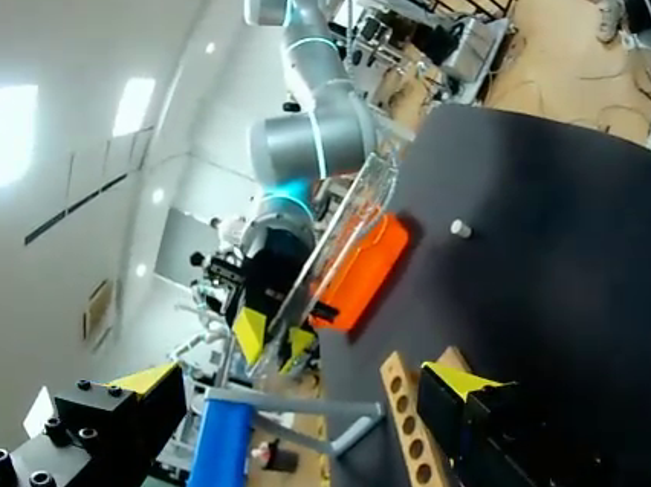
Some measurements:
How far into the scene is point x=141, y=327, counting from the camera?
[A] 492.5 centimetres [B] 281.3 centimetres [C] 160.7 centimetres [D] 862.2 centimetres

A

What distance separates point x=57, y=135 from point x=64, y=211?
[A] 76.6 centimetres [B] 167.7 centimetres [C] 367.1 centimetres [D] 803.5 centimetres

A

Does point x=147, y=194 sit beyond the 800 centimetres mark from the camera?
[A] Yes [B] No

B

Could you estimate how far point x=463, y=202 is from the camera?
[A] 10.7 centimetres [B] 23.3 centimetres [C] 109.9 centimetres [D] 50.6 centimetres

D

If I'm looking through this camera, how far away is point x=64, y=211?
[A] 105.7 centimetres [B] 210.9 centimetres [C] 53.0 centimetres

B

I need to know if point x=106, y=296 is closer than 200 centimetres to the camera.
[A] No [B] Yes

A

